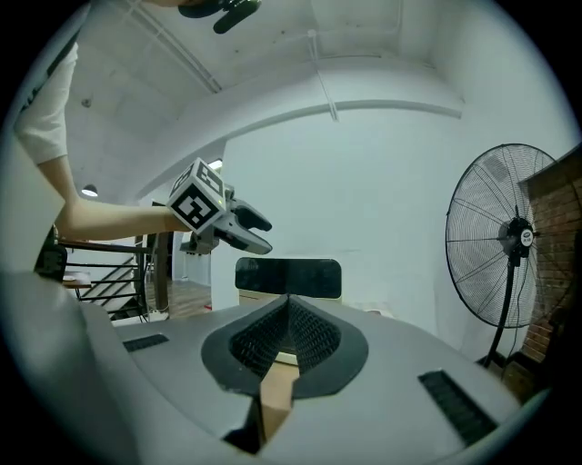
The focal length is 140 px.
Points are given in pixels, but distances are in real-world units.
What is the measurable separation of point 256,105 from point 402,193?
1464 mm

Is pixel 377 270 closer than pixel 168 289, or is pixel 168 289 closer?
pixel 377 270

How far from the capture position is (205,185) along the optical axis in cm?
15.7

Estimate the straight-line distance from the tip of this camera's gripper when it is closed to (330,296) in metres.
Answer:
0.17

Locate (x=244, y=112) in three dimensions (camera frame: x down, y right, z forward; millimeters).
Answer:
(-1198, -471, 1098)

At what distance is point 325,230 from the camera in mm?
749

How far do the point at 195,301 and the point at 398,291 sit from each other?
3.10m

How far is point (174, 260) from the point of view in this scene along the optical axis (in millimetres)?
3619

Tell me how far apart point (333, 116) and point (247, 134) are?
750 millimetres

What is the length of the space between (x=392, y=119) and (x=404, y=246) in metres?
0.91

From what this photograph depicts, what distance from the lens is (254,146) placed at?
3.340 feet

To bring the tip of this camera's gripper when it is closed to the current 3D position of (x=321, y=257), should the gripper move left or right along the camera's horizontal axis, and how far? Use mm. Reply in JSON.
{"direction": "right", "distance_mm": 176}

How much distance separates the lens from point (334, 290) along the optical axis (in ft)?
0.79

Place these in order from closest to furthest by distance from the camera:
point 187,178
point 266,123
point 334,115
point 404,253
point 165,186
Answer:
point 187,178
point 404,253
point 334,115
point 266,123
point 165,186

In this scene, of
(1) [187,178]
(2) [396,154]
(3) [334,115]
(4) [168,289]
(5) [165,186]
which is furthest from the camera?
(5) [165,186]

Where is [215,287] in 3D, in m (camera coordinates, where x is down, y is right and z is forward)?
(0.442, -0.582, 0.937)

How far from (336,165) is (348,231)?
412 mm

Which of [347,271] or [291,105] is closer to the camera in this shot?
[347,271]

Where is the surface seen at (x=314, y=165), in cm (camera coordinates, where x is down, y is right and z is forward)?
(-41.4, 15.0, 82.6)

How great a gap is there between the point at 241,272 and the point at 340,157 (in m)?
0.85

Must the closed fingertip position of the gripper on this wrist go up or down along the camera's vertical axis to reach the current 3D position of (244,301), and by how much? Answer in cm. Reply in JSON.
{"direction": "down", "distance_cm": 11.7}

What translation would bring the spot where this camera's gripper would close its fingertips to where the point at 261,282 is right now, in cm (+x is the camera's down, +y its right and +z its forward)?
(6.3, -5.7, 18.1)

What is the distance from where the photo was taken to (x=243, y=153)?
1046mm

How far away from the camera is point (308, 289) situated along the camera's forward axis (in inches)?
10.07

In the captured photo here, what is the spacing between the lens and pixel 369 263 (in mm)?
649

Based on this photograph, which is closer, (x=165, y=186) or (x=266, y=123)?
(x=266, y=123)

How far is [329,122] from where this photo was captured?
84.1 cm
